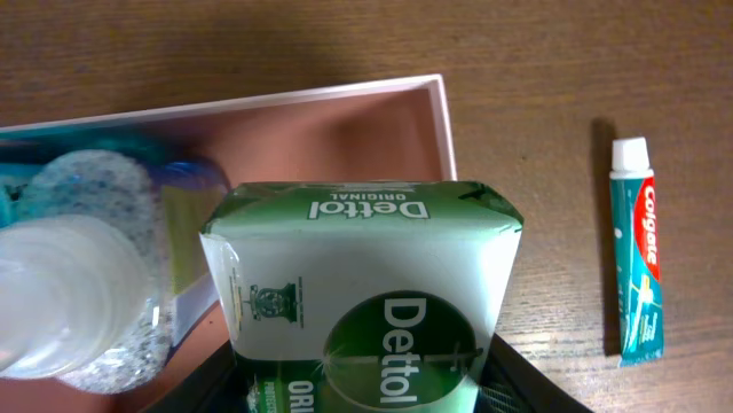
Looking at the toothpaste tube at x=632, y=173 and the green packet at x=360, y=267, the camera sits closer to the green packet.
